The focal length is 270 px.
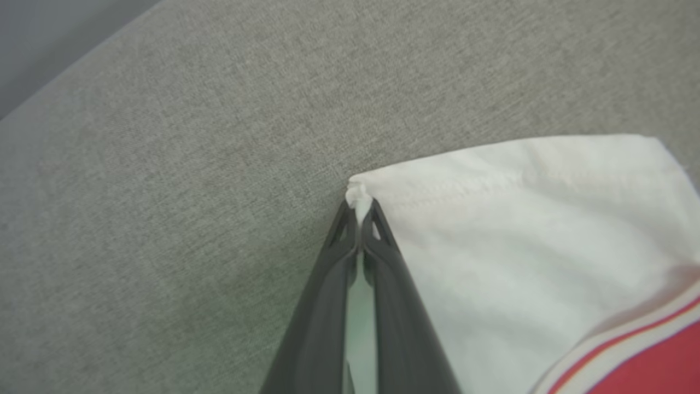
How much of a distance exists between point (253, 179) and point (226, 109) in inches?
1.08

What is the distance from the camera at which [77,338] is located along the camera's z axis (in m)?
0.094

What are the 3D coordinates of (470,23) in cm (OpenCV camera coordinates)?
(4.4, -5.9, 9.4)

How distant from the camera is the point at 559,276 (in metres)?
0.098

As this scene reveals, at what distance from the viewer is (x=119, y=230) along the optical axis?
0.308 ft

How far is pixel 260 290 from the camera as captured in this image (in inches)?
3.67

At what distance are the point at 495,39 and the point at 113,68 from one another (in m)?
0.144

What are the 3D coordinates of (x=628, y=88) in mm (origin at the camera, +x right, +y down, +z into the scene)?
(104, -37, 93)

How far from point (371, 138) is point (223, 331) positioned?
0.086m

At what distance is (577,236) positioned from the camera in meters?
0.100

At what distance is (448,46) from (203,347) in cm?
13.9

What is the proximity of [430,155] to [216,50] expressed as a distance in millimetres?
87

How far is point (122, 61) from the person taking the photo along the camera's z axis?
0.324 ft

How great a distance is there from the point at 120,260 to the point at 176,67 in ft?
0.242

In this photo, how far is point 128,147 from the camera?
9.5 centimetres

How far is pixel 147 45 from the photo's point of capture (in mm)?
99

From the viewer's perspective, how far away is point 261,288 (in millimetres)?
93

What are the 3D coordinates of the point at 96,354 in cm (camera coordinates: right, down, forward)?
(-9.5, 6.3, 9.4)
